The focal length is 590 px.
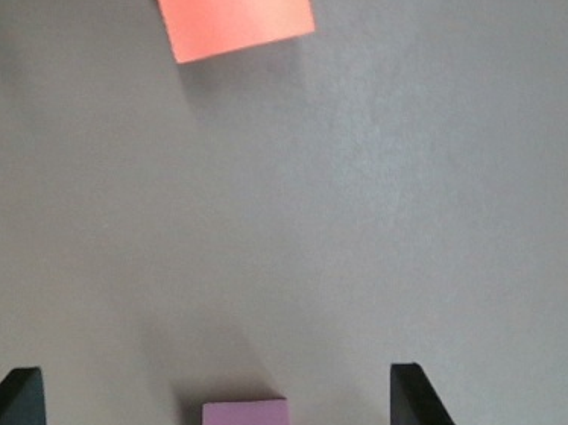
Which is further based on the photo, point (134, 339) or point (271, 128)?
point (134, 339)

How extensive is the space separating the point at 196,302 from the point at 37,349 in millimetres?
109

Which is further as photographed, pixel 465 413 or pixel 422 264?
pixel 465 413

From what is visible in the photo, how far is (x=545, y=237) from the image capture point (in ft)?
1.258

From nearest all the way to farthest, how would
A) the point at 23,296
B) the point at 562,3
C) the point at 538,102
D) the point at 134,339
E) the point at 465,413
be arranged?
1. the point at 562,3
2. the point at 538,102
3. the point at 23,296
4. the point at 134,339
5. the point at 465,413

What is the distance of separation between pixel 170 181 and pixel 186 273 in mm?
64

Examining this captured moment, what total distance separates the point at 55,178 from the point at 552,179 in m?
0.295

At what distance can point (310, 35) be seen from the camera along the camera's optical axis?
1.005 feet

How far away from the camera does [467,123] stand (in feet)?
1.117

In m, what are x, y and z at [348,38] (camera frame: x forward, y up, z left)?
(0.309, 0.093, -0.035)

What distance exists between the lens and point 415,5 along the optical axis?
0.305 metres

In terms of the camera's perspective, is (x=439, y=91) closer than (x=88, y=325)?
Yes

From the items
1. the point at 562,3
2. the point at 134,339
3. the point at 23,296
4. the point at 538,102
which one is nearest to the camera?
the point at 562,3

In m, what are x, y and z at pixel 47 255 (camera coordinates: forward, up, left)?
(0.350, -0.026, 0.142)

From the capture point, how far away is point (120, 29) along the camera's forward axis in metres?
0.293

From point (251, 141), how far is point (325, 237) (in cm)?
7.9

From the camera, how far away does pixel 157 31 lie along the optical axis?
296 mm

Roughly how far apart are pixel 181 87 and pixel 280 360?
0.656ft

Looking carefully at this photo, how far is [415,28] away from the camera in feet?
1.018

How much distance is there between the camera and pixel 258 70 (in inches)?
12.29

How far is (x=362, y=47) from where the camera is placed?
313 millimetres

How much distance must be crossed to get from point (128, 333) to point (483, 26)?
11.15 inches

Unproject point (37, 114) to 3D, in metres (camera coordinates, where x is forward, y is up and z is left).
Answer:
(0.309, 0.053, 0.134)
